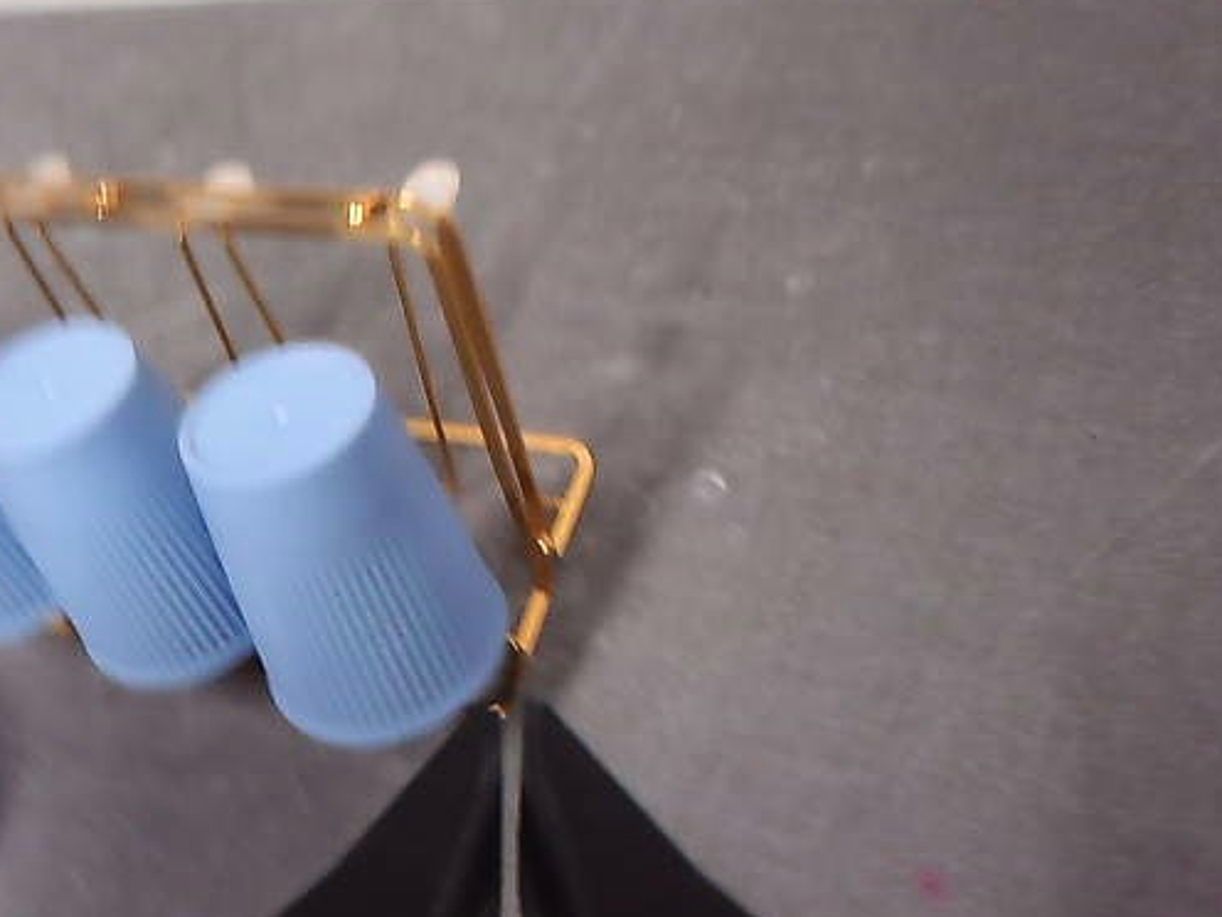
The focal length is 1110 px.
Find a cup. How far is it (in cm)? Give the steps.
Location: (373, 602)
Edge pixels: (233, 369), (433, 726)
Apparent size = √((433 - 233)² + (726 - 369)²) = 409 px
Real size ≈ 11.9 cm
Depth = focal length × real size / apparent size = 1110 × 11.9 / 409 = 32.3 cm
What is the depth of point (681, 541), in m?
0.420
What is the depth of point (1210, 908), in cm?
30.6
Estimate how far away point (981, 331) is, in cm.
45.0
